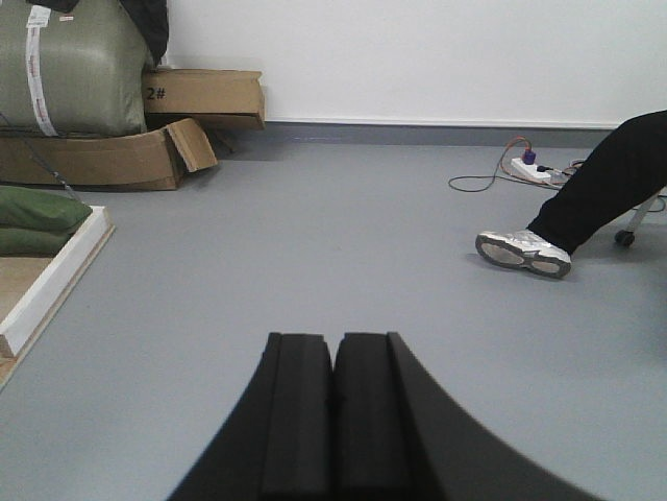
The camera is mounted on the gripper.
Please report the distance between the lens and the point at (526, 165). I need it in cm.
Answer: Approximately 235 cm.
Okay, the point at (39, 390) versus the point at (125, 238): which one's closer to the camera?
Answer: The point at (39, 390) sits closer.
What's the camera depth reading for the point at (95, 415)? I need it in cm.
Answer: The camera is 118 cm from the point at (95, 415).
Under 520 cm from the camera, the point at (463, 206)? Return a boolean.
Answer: True
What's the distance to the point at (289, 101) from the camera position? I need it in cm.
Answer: Roughly 251 cm.
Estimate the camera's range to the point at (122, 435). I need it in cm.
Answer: 114 cm or so.
